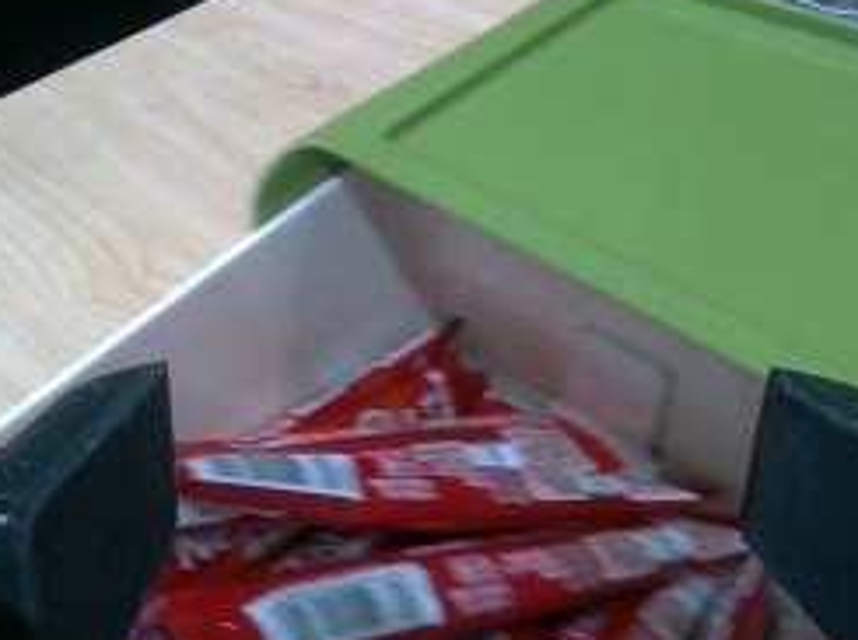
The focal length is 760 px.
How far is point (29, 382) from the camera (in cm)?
29.8
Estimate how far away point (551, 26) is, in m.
0.20
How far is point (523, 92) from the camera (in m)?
0.18
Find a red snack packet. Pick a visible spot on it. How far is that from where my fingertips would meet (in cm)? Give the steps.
Where the fingertips would meet: pixel (444, 421), depth ≈ 11.2 cm
Red snack packet: pixel (425, 596), depth ≈ 13.5 cm
Ahead = object depth - fingertip depth = 13.5 - 11.2 = 2.3 cm
Right of the fingertips ≈ -0.1 cm
Down from the fingertips ≈ 3.2 cm
Distance = √(ahead² + right² + down²) = √(2.3² + (-0.1)² + 3.2²) = 3.9 cm
